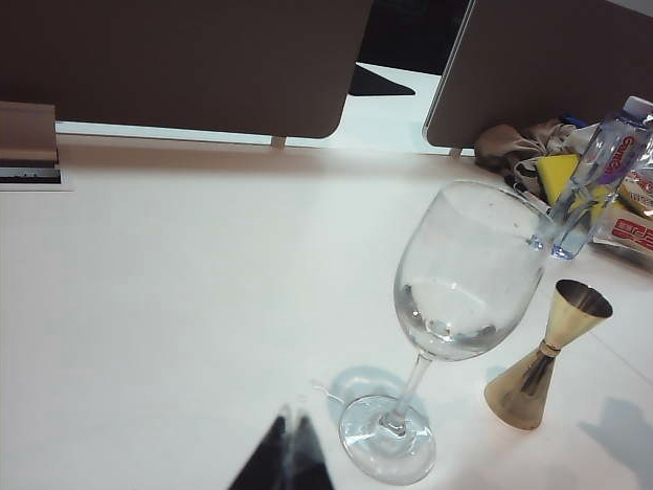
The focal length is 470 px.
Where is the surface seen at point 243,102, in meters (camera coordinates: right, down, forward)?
(-0.123, -0.212, 0.708)

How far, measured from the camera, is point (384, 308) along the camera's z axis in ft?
1.619

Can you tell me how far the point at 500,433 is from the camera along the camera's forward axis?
1.276 ft

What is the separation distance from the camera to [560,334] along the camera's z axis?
1.195ft

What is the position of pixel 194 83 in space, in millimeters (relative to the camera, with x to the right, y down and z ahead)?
(-182, -222, 660)

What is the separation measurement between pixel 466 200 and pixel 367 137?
0.699 m

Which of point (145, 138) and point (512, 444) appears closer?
point (512, 444)

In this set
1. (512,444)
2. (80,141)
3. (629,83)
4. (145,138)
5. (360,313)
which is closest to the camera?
(512,444)

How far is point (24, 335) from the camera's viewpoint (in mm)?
362

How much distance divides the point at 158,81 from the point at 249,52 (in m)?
0.129

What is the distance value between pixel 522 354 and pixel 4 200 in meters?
0.552

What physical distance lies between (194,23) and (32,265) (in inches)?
14.42

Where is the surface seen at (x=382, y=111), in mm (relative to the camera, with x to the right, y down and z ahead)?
(135, -322, 1144)

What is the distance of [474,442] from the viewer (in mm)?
375

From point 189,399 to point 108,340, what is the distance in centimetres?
8.5

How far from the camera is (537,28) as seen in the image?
84.5 centimetres

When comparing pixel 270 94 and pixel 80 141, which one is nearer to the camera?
pixel 80 141

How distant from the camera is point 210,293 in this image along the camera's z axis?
1.474ft

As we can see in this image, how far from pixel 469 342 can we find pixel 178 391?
215mm

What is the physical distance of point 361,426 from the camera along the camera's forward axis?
358 millimetres

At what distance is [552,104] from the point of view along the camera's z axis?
37.62 inches

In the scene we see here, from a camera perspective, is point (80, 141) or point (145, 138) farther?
point (145, 138)

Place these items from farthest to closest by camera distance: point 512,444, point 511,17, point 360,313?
point 511,17, point 360,313, point 512,444
